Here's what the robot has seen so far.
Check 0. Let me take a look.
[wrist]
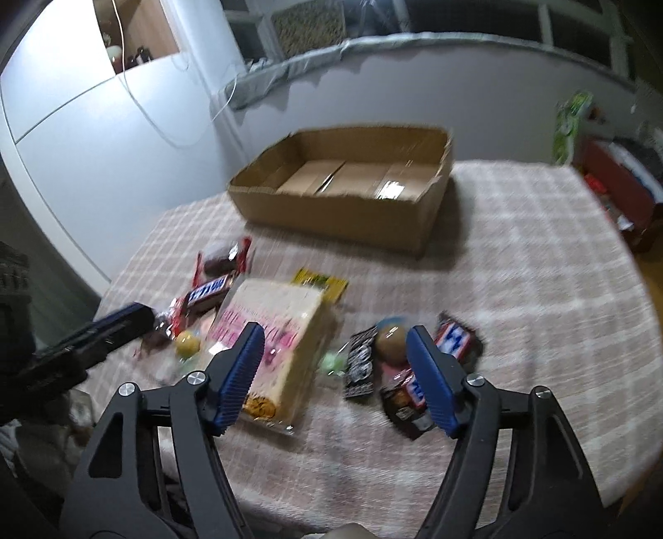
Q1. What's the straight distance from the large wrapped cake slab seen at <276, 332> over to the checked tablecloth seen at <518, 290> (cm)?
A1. Somewhere around 19.4 centimeters.

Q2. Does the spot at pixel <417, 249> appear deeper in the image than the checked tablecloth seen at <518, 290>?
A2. yes

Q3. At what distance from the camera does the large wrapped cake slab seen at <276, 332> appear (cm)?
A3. It's roughly 17.1 centimeters from the lens.

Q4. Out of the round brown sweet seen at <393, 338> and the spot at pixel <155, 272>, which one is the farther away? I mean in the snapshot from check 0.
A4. the spot at pixel <155, 272>

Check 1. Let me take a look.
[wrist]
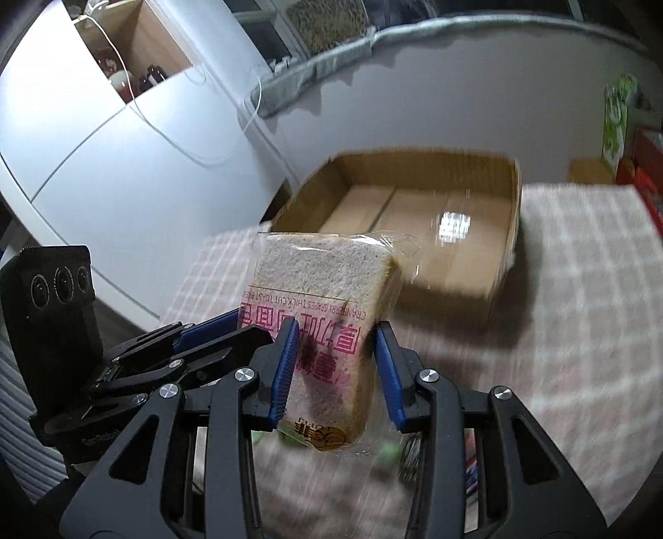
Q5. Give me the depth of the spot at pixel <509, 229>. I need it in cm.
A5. About 21.2 centimeters.

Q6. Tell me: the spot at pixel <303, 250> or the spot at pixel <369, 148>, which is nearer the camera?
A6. The spot at pixel <303, 250> is nearer the lens.

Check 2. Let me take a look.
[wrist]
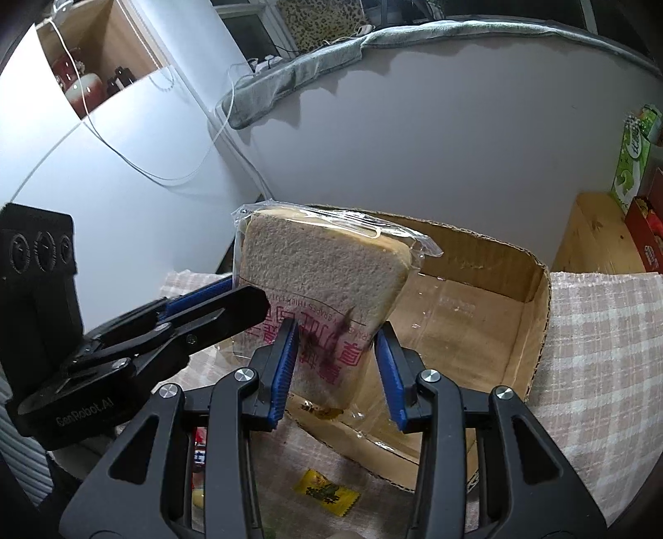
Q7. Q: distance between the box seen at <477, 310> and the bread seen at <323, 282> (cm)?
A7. Roughly 15.1 centimeters.

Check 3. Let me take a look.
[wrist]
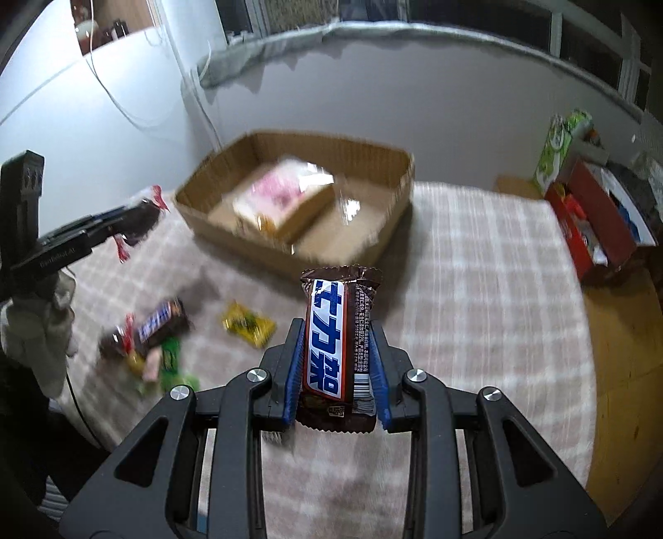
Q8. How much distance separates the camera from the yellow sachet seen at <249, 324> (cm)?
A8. That's 22.1 centimeters.

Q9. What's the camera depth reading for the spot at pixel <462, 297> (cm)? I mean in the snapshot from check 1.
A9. 14.5 centimeters from the camera.

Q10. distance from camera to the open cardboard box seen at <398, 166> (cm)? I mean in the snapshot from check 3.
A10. About 26.8 centimeters from the camera.

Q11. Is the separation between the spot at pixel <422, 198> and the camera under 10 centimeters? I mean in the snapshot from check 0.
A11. no

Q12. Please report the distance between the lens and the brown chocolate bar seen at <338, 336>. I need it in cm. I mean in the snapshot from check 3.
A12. The brown chocolate bar seen at <338, 336> sits about 10.1 centimeters away.

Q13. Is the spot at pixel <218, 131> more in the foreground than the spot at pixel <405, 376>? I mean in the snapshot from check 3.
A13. no

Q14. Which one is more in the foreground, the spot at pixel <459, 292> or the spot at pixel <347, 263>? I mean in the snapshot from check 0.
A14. That's the spot at pixel <459, 292>.

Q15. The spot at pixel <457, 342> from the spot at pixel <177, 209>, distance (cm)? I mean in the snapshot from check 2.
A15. They're about 60.2 centimeters apart.

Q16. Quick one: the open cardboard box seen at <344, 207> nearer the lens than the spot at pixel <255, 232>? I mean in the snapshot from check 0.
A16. yes

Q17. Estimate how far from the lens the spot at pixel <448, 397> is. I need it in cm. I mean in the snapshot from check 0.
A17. It's about 6.7 centimeters away.

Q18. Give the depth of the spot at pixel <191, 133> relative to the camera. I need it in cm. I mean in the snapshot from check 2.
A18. About 52.8 centimeters from the camera.

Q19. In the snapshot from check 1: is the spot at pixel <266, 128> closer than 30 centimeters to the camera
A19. no

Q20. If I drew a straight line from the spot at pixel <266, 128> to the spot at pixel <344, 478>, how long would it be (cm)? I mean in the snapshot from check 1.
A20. It comes to 85.5 centimeters.

